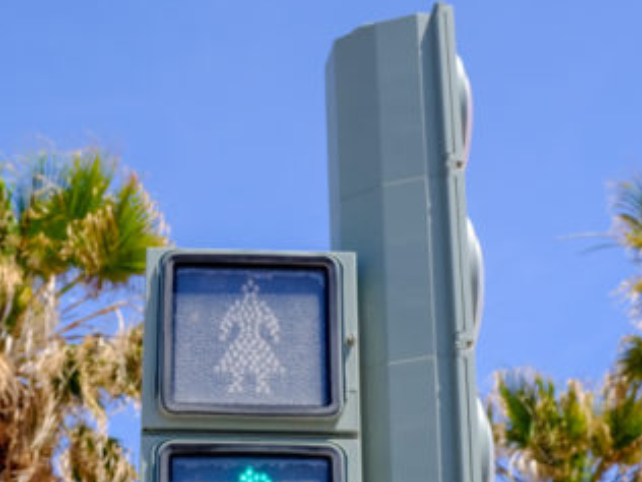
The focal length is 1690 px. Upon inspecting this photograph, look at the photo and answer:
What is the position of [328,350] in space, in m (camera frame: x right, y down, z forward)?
(0.02, 0.23, 3.57)

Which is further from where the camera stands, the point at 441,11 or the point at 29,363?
the point at 29,363

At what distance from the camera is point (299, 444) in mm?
3476

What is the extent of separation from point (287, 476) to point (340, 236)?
61cm

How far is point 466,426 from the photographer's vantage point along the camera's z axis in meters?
3.47

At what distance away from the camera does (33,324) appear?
59.1 ft

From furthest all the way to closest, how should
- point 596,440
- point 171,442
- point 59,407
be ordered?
point 596,440
point 59,407
point 171,442

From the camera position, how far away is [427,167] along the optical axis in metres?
3.70

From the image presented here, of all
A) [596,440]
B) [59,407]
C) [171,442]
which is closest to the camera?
[171,442]

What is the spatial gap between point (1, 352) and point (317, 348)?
14.7 metres

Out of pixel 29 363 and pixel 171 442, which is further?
pixel 29 363

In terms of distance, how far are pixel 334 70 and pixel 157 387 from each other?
89 centimetres

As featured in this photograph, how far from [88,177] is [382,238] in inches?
588

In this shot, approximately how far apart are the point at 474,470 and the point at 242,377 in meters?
0.53

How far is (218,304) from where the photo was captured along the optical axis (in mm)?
3668

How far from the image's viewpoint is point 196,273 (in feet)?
12.1

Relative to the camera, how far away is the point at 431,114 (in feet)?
12.4

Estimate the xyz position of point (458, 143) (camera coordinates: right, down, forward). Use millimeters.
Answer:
(299, -212, 3736)

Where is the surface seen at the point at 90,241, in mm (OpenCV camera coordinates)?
(-2447, -2, 17869)

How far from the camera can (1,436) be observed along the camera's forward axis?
17.7 metres

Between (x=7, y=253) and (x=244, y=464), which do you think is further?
(x=7, y=253)

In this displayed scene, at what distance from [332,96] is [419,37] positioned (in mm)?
241

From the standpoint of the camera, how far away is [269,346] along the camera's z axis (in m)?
3.60
